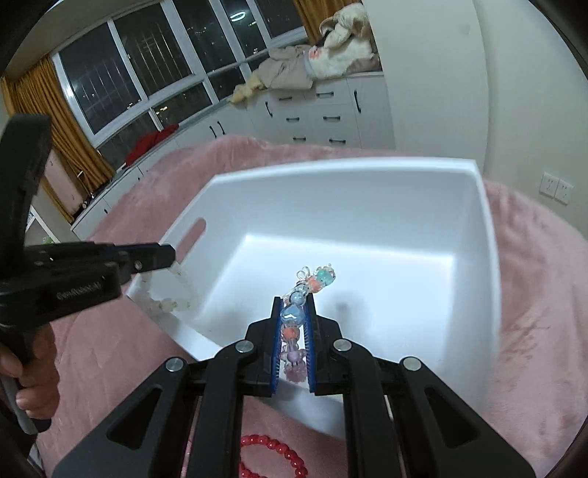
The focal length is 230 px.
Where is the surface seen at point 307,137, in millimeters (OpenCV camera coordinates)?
(100, -784, 1535)

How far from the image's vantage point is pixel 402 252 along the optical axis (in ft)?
0.687

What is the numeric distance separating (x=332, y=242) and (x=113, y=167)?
2299mm

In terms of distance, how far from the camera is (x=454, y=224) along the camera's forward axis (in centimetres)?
15.6

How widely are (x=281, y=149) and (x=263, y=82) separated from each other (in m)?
1.200

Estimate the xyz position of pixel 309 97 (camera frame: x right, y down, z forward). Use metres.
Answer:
(0.103, -0.942, 1.227)

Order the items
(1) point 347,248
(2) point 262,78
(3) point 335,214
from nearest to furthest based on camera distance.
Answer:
(3) point 335,214
(1) point 347,248
(2) point 262,78

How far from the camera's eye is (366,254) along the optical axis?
229 mm

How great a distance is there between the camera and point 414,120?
0.646 meters

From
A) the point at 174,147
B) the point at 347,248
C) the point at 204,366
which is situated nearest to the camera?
the point at 204,366

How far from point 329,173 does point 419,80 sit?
70.2 centimetres

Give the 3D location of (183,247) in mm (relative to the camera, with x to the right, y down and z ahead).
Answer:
(-136, 4, 254)

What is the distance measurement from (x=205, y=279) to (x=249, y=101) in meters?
1.803

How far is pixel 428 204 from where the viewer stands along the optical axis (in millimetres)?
157

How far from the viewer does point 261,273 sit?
0.890 feet

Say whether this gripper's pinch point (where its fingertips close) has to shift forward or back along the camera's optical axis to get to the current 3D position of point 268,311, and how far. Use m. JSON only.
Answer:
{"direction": "forward", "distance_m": 0.101}

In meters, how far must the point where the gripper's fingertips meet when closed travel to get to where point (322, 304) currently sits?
0.091

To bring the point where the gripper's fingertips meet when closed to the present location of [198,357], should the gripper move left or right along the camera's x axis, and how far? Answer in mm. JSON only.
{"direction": "left", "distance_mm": 56}

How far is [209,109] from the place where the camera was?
1846 millimetres

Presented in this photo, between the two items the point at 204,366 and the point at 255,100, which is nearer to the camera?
the point at 204,366

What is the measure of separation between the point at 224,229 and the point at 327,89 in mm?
1241

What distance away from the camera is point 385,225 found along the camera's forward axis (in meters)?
0.198

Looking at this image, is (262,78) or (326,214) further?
(262,78)

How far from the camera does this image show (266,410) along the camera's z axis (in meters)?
0.159

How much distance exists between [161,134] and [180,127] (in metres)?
0.178

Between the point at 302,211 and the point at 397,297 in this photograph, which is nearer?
the point at 397,297

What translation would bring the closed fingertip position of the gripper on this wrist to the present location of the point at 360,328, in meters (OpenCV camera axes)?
(0.058, 0.038, 0.053)
